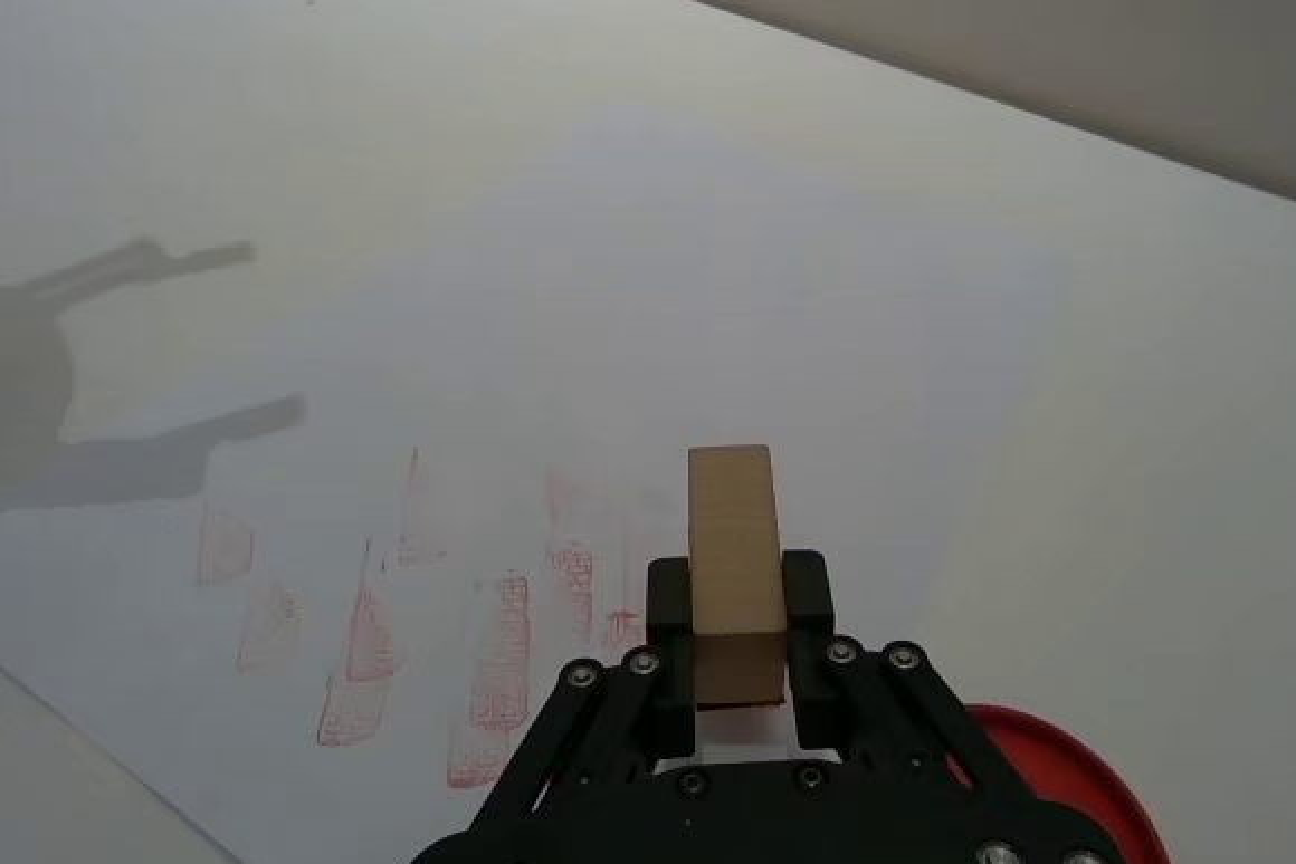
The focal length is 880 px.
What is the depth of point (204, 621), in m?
0.204
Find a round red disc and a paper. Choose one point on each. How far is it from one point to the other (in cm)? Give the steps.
Round red disc: at (1064, 773), depth ~ 18.8 cm
Paper: at (316, 646), depth ~ 20.3 cm
Difference in the image plane ~ 17.0 cm
Depth difference = 20.3 - 18.8 = 1.5 cm
Straight-line distance = sqrt(difference in the image plane**2 + depth difference**2) = sqrt(17.0**2 + 1.5**2) = 17.1 cm
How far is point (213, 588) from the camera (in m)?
0.210
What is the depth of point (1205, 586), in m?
0.237
